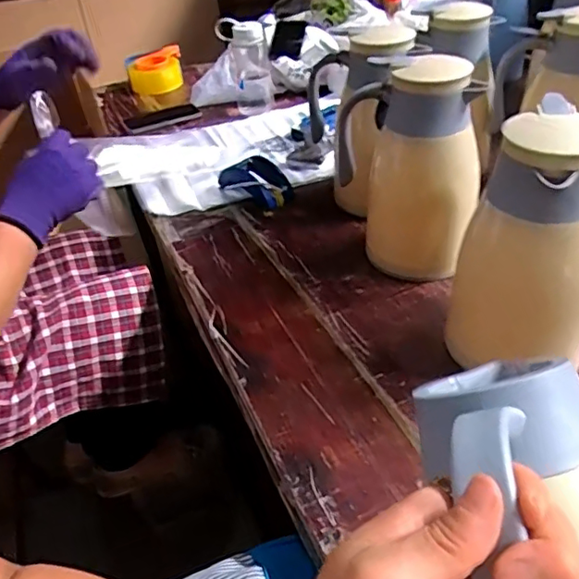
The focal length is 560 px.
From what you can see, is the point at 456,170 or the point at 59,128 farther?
the point at 59,128

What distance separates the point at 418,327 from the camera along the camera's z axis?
0.656m

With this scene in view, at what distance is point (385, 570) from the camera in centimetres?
19.4

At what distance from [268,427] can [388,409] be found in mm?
124

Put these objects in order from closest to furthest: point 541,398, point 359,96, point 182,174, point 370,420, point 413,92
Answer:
point 541,398 → point 370,420 → point 413,92 → point 359,96 → point 182,174

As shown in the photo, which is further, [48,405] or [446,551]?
[48,405]

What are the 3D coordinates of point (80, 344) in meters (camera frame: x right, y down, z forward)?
(-0.294, 0.077, 0.783)

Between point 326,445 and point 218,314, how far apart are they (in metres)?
0.241

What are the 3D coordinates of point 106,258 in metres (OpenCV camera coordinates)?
(-0.336, -0.057, 1.025)

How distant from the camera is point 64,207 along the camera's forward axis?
697 mm

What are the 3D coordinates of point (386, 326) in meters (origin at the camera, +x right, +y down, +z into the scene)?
(0.116, 0.044, 0.666)

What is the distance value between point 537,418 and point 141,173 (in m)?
0.774

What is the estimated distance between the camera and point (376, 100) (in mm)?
676

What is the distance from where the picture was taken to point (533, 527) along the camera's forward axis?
8.13 inches

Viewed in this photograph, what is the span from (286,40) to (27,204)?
92.3cm

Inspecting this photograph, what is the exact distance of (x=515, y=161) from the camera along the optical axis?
473mm

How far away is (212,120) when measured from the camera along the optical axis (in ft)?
4.081

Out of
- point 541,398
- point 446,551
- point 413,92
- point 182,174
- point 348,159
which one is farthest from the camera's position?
point 182,174

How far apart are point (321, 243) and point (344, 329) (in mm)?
186

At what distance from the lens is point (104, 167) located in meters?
0.843

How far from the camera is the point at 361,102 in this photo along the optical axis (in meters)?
0.695

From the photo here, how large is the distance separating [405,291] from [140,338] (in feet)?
1.293
